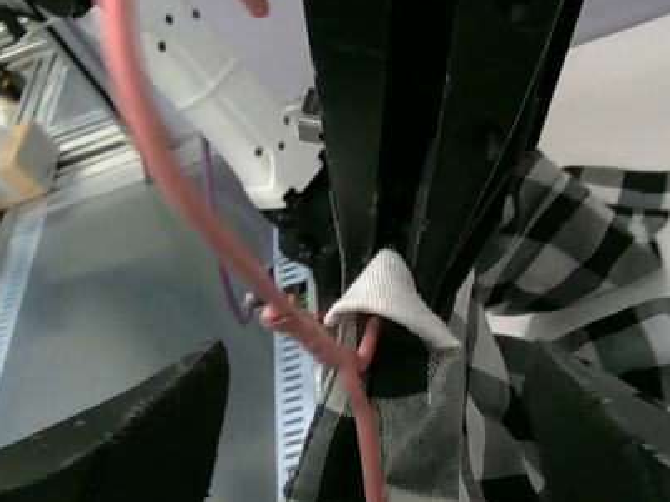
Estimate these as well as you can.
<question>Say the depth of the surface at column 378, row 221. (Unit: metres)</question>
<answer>0.171 m</answer>
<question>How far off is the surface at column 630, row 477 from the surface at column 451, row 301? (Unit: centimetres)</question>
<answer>9.6 cm</answer>
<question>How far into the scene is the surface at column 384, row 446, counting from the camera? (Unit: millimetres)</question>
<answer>152 mm</answer>
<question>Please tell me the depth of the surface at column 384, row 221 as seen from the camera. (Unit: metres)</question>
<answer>0.176 m</answer>
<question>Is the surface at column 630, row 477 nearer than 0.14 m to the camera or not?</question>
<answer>yes</answer>
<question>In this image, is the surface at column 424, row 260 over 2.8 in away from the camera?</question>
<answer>yes</answer>
